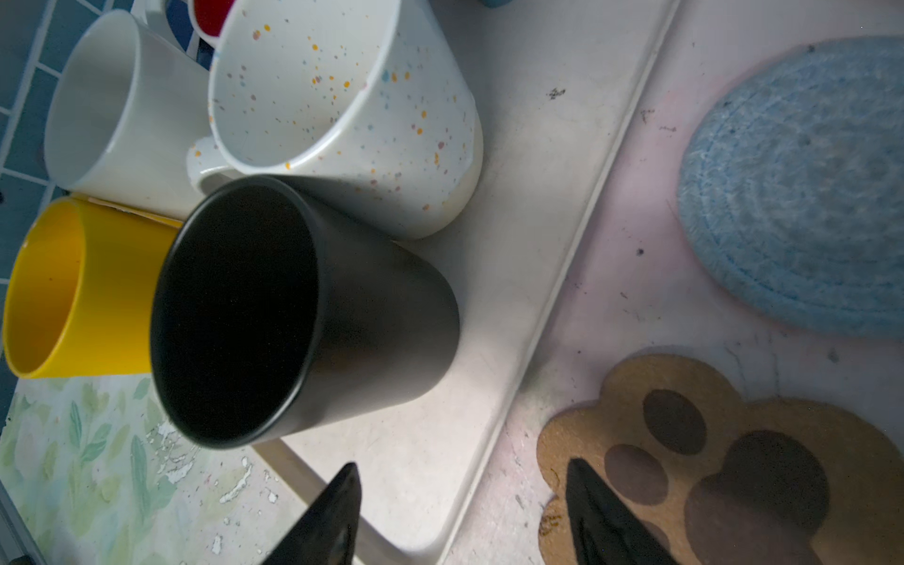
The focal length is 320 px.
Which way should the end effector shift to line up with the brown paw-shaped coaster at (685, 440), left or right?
right

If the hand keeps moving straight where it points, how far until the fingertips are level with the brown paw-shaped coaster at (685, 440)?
3 centimeters

